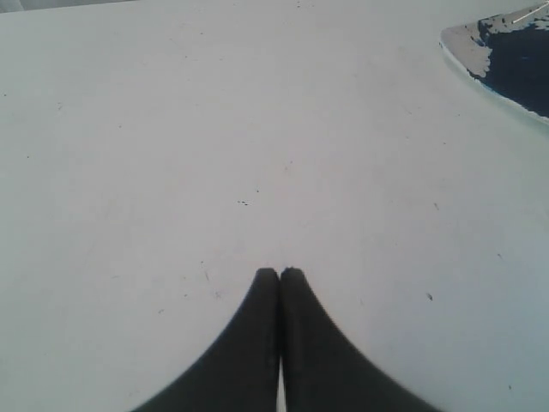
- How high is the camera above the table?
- 0.235 m
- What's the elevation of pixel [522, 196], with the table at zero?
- 0.000 m
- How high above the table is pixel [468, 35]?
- 0.017 m
